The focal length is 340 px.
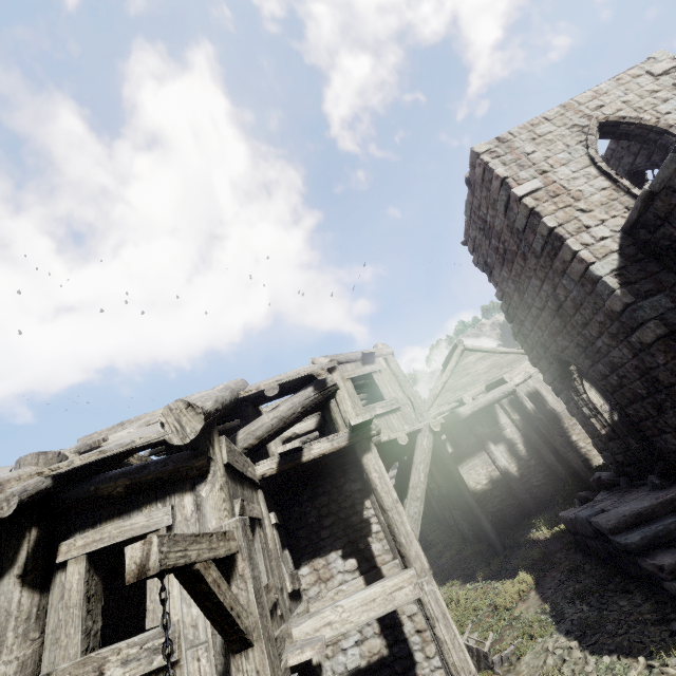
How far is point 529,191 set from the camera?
29.2 feet

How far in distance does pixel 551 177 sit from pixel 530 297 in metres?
3.50

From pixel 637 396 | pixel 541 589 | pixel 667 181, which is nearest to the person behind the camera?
pixel 667 181

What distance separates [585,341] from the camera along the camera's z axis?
915 centimetres

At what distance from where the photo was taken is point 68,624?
3754 millimetres

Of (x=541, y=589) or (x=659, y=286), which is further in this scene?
(x=541, y=589)

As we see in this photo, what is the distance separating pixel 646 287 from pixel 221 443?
898cm

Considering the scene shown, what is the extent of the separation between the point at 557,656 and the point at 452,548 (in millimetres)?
11644

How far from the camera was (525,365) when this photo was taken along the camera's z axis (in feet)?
61.3

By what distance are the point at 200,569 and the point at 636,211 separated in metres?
9.86

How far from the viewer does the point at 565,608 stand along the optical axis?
7.79m

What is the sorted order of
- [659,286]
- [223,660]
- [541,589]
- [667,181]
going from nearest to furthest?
[223,660], [667,181], [659,286], [541,589]

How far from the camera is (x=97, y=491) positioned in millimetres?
4414

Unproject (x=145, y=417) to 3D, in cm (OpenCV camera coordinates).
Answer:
(-557, 231, 977)

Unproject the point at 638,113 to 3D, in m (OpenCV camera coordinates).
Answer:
(8.07, -6.03, 9.08)

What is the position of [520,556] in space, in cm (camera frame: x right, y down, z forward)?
(629, 753, 1167)

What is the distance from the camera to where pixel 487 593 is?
10.7 metres

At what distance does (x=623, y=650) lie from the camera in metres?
5.83

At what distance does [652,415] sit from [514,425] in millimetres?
9551

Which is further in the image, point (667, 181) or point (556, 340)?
point (556, 340)

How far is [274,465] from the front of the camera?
6.87 meters

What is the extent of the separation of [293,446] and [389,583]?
2.87 m

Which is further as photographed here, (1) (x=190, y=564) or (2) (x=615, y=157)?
(2) (x=615, y=157)
